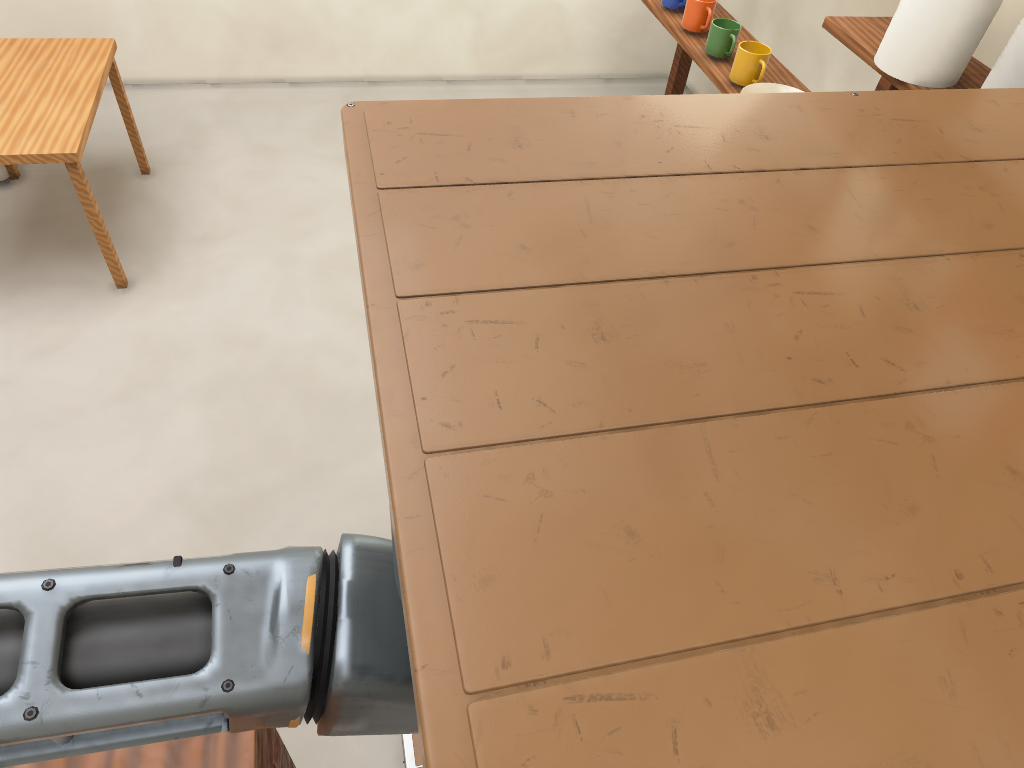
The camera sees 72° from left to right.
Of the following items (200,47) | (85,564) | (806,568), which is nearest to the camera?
(806,568)

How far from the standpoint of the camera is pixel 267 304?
2.237m

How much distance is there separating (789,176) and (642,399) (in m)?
0.225

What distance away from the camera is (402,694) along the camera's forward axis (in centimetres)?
36.1

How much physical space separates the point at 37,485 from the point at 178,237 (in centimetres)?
101.9

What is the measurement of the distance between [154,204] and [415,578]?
2707mm

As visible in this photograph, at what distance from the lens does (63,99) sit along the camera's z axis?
2.042 m

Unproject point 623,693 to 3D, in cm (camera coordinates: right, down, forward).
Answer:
(3.5, 9.6, 21.8)

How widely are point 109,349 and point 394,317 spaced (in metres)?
2.059

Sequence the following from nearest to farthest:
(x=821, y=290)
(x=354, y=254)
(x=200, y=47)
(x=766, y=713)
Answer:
(x=766, y=713) < (x=821, y=290) < (x=354, y=254) < (x=200, y=47)

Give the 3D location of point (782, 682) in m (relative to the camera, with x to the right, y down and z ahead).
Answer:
(0.086, 0.095, 0.225)

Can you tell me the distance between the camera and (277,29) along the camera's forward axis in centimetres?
305.5

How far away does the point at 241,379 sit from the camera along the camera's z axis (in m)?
2.020

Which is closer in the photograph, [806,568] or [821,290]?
[806,568]

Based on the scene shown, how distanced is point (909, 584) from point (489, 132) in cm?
33.6

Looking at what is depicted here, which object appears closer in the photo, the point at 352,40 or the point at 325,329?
the point at 325,329

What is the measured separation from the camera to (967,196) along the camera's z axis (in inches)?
17.37

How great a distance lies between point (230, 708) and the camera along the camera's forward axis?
33.5cm

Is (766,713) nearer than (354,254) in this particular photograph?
Yes

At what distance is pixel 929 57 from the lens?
145.5 centimetres

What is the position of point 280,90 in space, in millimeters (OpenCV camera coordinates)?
(-1044, -1323, 3175)

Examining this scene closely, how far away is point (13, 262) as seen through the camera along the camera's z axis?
2261 mm

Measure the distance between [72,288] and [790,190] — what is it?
2364mm
